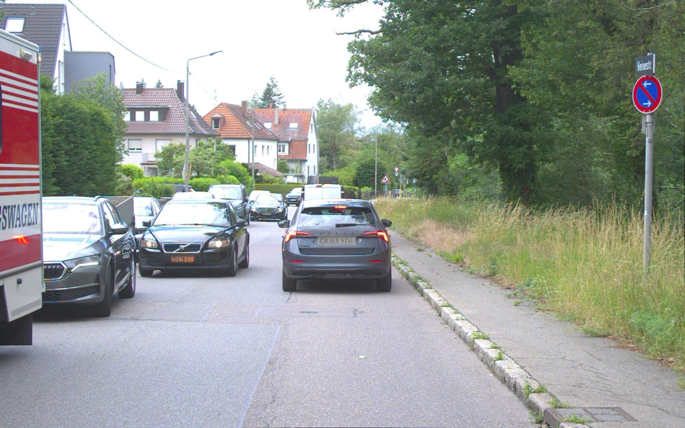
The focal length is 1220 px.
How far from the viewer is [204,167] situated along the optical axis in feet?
257

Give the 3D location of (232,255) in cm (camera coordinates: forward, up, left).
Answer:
(2190, -82, 194)

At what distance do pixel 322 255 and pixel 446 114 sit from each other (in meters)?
18.1

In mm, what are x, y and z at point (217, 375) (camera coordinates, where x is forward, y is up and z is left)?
(10344, -1394, 1038)

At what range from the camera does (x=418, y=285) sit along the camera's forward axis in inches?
836

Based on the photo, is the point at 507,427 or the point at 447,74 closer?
the point at 507,427

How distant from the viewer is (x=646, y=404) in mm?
8605

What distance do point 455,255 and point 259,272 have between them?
5560 millimetres

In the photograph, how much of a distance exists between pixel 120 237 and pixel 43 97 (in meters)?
4.36

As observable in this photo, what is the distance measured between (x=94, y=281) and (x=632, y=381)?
697 cm

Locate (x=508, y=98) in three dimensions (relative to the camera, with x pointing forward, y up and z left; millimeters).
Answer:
(35992, 3255, -4961)

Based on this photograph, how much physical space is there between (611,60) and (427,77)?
8715mm

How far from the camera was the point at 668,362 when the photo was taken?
10485mm

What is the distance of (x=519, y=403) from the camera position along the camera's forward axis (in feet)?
30.1

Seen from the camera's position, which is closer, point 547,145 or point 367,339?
point 367,339

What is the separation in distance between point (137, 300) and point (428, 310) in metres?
4.16

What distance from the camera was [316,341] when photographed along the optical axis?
42.5 ft

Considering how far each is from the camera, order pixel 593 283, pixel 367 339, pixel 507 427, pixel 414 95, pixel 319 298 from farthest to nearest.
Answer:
pixel 414 95, pixel 319 298, pixel 593 283, pixel 367 339, pixel 507 427

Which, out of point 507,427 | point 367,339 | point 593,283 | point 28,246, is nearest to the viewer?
point 507,427

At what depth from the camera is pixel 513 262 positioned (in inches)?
794

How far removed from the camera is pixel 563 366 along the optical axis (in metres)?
10.4

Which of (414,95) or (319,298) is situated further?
(414,95)

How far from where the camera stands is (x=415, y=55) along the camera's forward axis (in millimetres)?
34887
